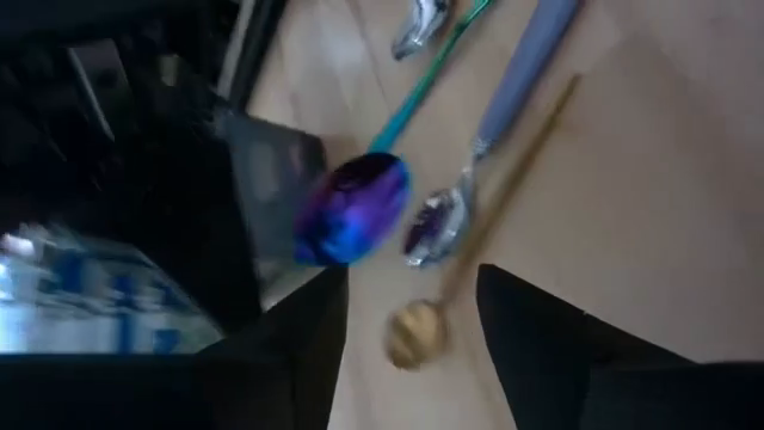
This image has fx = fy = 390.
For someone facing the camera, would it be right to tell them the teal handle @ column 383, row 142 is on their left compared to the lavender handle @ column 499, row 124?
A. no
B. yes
A. no
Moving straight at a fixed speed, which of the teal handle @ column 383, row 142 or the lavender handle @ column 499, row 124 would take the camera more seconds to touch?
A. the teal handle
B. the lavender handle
A. the teal handle
